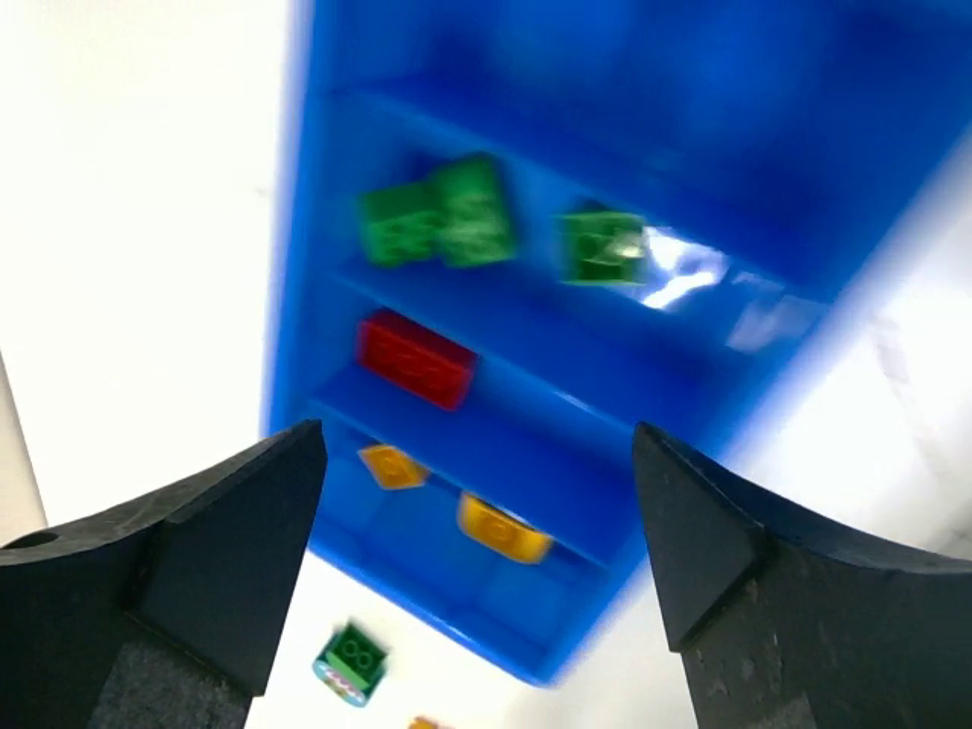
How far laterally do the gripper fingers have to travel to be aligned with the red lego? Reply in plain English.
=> Probably 0.04 m left.
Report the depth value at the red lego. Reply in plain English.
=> Somewhere near 0.33 m.
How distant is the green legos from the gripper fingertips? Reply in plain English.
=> Close to 0.15 m.
